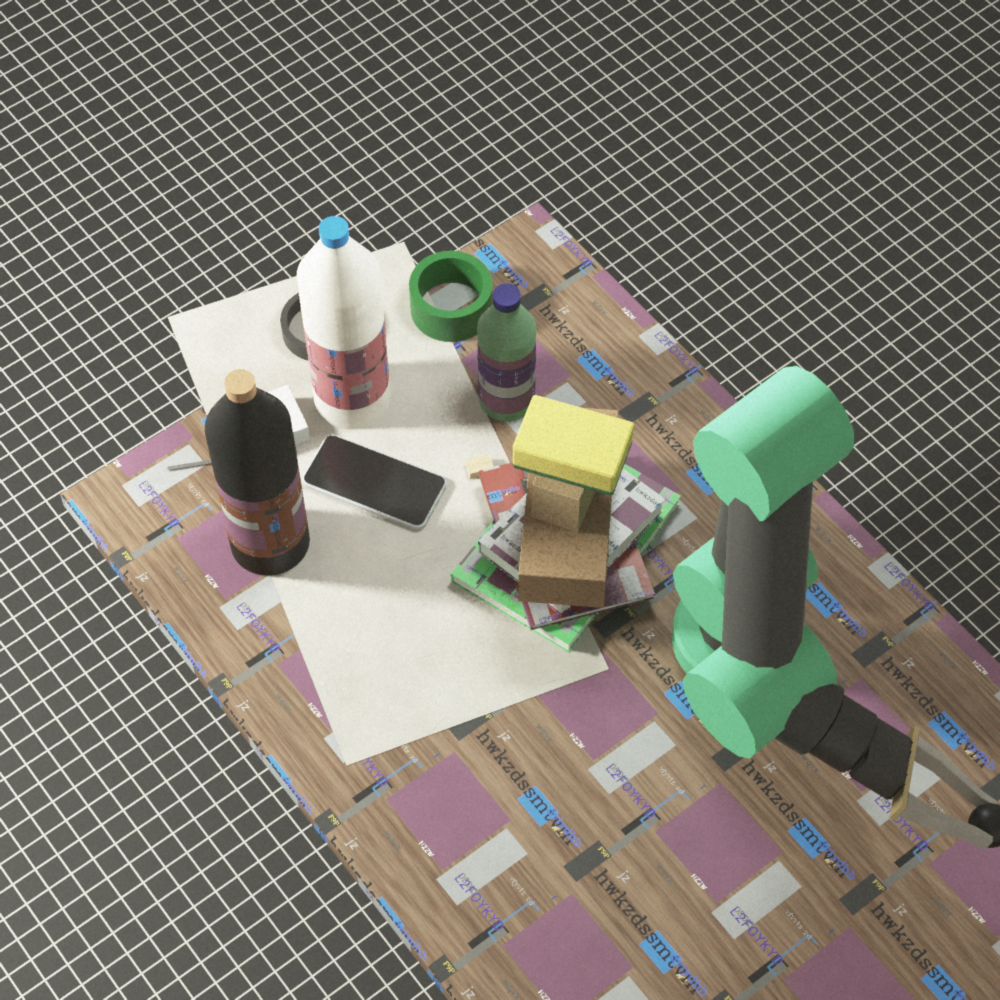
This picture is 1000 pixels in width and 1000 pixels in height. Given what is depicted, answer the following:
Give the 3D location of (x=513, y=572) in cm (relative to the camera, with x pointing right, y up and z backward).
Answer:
(1.4, -7.8, -228.1)

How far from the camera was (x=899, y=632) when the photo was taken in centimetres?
228.6

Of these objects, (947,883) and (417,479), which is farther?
(417,479)

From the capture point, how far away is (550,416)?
7.124 feet

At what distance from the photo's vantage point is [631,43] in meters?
3.716

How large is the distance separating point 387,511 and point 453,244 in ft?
3.980

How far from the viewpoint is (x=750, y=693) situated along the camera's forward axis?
6.450 feet

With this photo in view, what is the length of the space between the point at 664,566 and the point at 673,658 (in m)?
0.113

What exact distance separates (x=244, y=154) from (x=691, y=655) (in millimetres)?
1672

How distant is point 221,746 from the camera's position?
3.024 metres

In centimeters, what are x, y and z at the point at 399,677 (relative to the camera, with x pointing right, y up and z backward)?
(-10.7, -18.9, -225.9)

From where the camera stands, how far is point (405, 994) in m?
2.836

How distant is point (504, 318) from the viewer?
2.287 metres

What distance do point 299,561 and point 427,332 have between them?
1.092ft

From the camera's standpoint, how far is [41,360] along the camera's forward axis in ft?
11.060

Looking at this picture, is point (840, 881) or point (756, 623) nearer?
point (756, 623)

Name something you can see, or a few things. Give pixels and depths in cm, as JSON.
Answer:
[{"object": "phone", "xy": [374, 482], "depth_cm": 237.5}, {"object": "block", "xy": [478, 465], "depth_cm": 238.3}]

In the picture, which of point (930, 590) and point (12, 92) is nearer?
point (930, 590)
